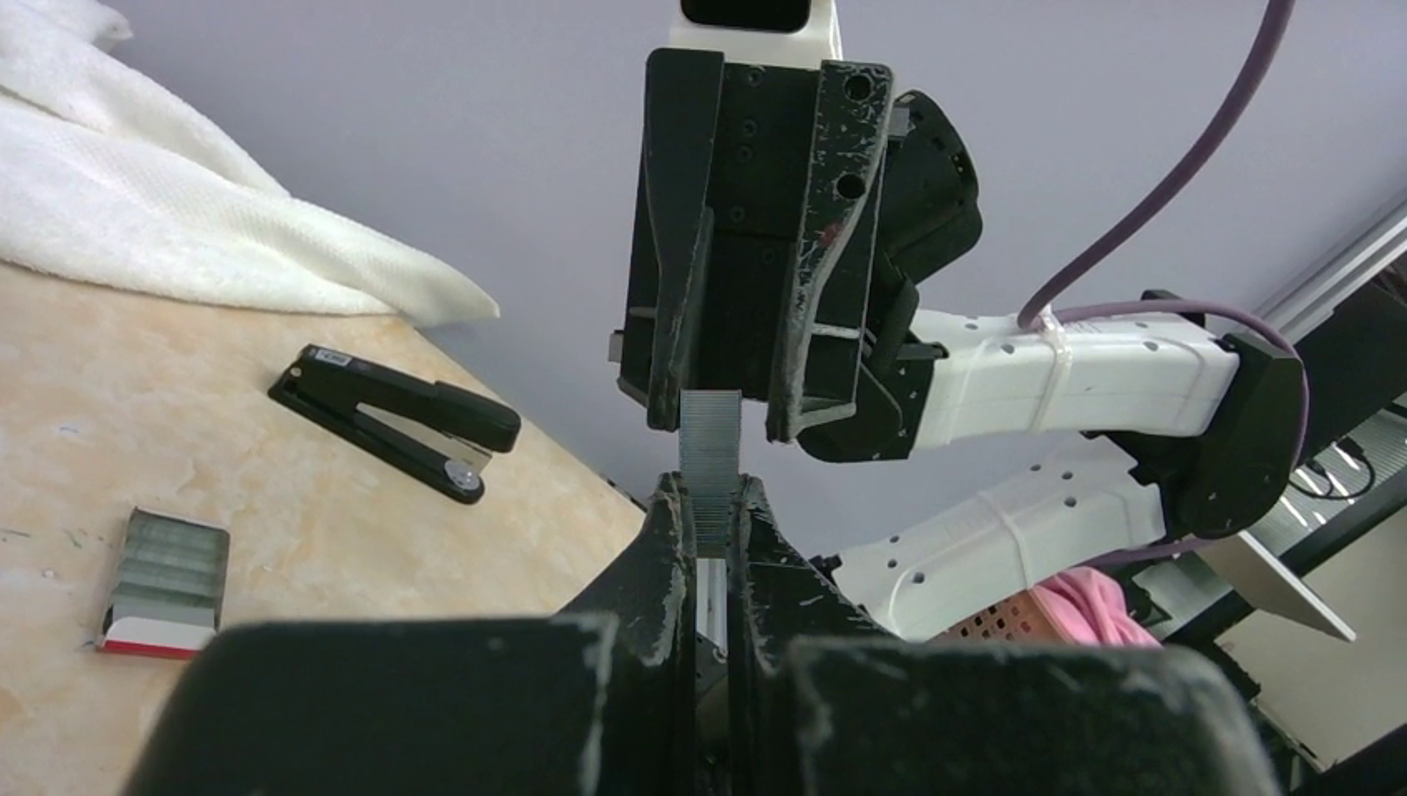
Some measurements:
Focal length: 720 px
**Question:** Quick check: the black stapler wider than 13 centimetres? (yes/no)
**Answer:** no

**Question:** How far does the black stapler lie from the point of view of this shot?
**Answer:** ~48.3 centimetres

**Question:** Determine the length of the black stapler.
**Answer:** ~13.5 centimetres

